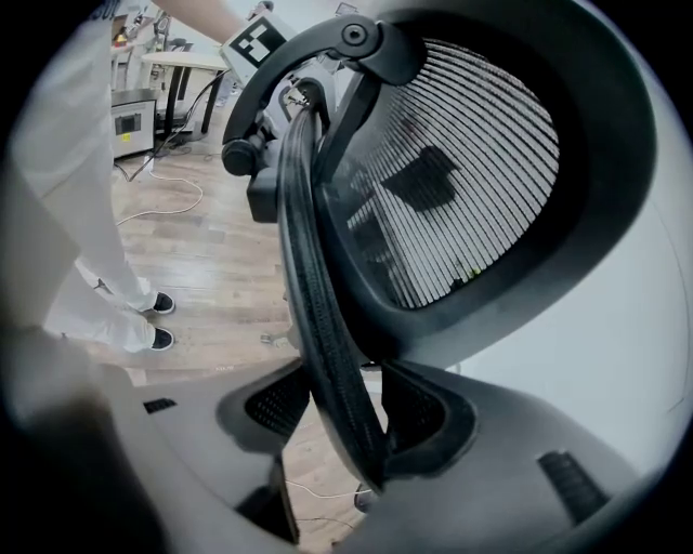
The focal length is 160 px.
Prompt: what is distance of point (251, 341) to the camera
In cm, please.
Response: 76.4

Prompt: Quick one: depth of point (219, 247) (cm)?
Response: 79.2

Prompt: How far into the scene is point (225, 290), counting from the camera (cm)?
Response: 74.4

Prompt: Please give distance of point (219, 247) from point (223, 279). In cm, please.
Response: 20.3

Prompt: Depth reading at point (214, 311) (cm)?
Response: 67.4

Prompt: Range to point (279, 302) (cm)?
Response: 94.3

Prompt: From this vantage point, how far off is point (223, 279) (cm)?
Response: 75.5

